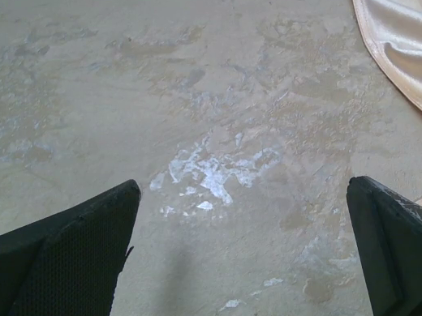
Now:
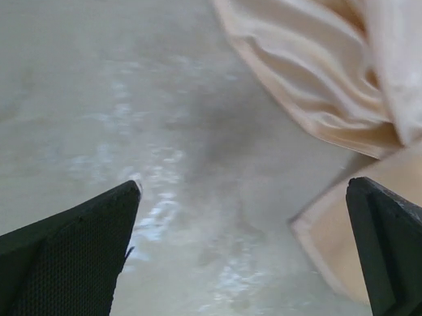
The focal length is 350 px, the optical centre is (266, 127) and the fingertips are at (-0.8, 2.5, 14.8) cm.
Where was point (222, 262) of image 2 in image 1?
[312, 231]
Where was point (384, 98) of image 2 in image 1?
out of view
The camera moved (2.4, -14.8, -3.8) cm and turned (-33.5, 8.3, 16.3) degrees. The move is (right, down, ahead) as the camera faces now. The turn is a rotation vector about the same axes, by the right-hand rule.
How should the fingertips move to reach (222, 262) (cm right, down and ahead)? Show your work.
Same point in image 1: (312, 231)
Lens distortion: small
With the camera's turn undone = (312, 231) rotated by (33.5, -8.3, -16.3) degrees = (258, 13)
Disparity in y = 13 - 262 = -249 px
Pixels from centre = 13 - 127 = -114 px
Depth = (focal length * move down - pixels from centre * move ahead) / disparity = (350 * (-14.8) - (-114) * (-3.8)) / (-249) = (-5180 - 433.2) / (-249) = -5613.2 / (-249) = 22.5 cm
Right of the camera = (x - centre x) * depth / focal length = (222 - 266) * 22.5 / 350 = -2.8 cm
Down from the camera = (y - centre y) * depth / focal length = (262 - 127) * 22.5 / 350 = 8.7 cm
From the fingertips = (right, down, depth) - fingertips = (-2.8, 8.7, 22.5) - (-0.8, 2.5, 14.8) = (-2.0, 6.2, 7.7) cm
Between the fingers? no
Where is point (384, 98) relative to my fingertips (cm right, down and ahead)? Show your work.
Same point in image 1: out of view, so can't triangulate
Depth by eye ≈ 20.4 cm
Right of the camera = (x - centre x) * depth / focal length = (384 - 266) * 20.4 / 350 = 6.9 cm
Down from the camera = (y - centre y) * depth / focal length = (98 - 127) * 20.4 / 350 = -1.7 cm
From the fingertips = (right, down, depth) - fingertips = (6.9, -1.7, 20.4) - (-0.8, 2.5, 14.8) = (7.7, -4.2, 5.6) cm
Between the fingers? no
